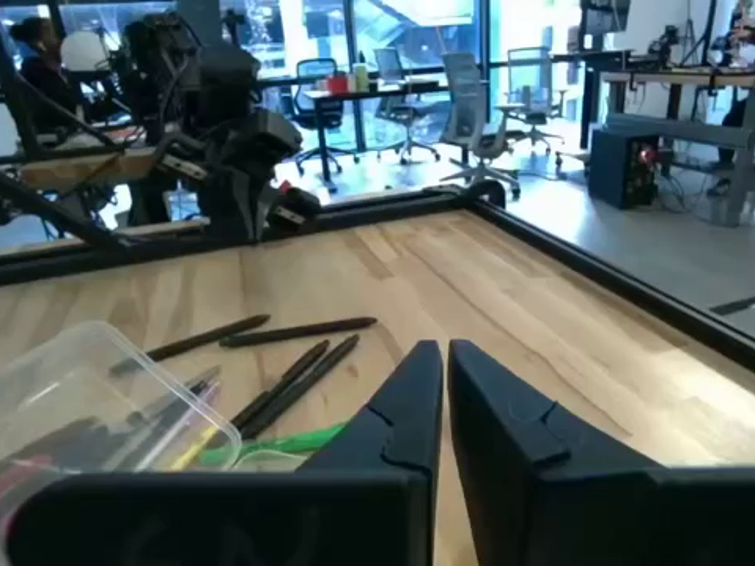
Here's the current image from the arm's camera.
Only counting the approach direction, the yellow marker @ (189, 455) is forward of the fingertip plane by 17.7 cm.
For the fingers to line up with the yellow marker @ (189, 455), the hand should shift 15.2 cm to the left.
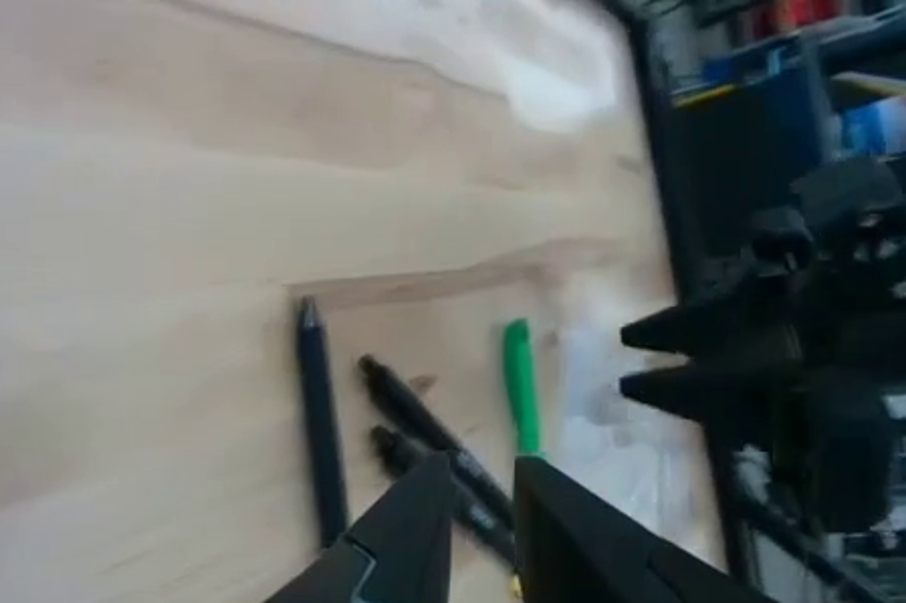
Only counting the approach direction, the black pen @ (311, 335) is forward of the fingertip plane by 11.9 cm.
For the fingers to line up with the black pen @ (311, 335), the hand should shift 4.9 cm to the left.
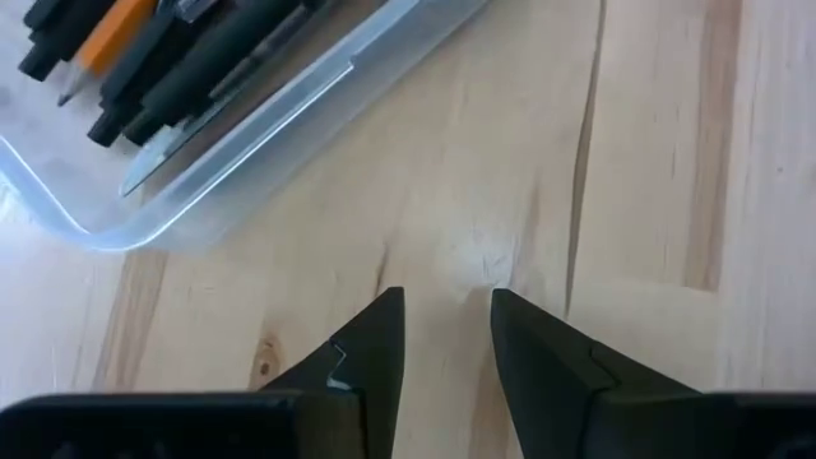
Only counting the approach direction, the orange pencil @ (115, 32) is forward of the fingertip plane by 4.1 cm.
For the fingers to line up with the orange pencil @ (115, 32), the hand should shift 10.0 cm to the left.
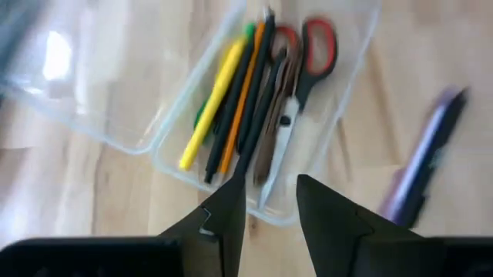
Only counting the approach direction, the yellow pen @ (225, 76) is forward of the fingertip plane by 13.1 cm.
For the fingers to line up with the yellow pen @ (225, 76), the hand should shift 3.1 cm to the left.
